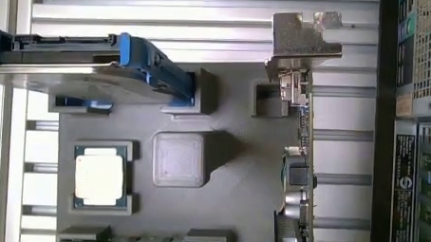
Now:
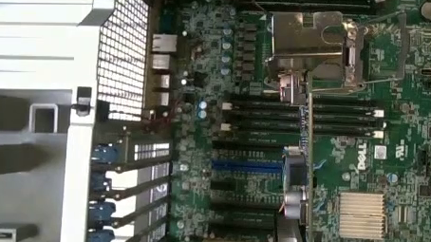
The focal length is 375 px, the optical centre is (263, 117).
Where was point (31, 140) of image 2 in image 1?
[226, 125]
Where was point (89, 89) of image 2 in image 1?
out of view
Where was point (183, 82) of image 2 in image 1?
out of view
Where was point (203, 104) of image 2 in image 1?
out of view
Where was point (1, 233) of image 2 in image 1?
out of view
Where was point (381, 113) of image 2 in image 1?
out of view
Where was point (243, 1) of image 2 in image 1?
out of view
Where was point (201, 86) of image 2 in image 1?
out of view
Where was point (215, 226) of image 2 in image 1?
out of view
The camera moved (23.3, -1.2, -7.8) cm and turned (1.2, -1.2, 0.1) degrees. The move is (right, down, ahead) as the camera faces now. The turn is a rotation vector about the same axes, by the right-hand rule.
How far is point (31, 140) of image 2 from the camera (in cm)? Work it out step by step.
Match in image 1: (226, 125)
Lens distortion: small
Without the rotation = (226, 125) rotated by (-1.2, 1.2, -0.1) degrees = (234, 133)
Shift in x = 234 - 31 = 203 px
Pixels from centre = 234 - 263 = -29 px
Depth = (focal length * move right - pixels from centre * move ahead) / shift = (375 * 23.3 - (-29) * (-7.8)) / 203 = (8737.5 - 226.2) / 203 = 8511.3 / 203 = 41.9 cm
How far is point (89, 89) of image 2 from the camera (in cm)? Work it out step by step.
Match in image 1: out of view, so can't triangulate
Depth ~ 23.9 cm
